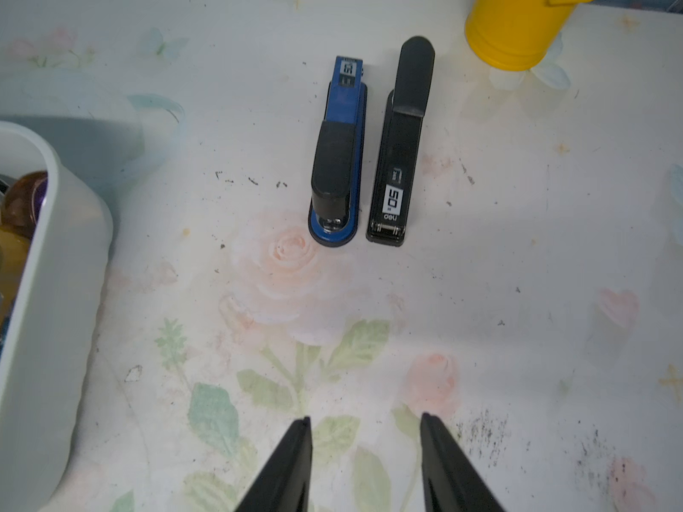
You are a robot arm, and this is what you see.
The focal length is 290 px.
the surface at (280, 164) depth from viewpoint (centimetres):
26.9
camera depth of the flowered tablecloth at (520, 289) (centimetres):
23.8
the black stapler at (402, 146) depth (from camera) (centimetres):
22.2
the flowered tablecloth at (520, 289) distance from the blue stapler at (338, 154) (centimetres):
18.4
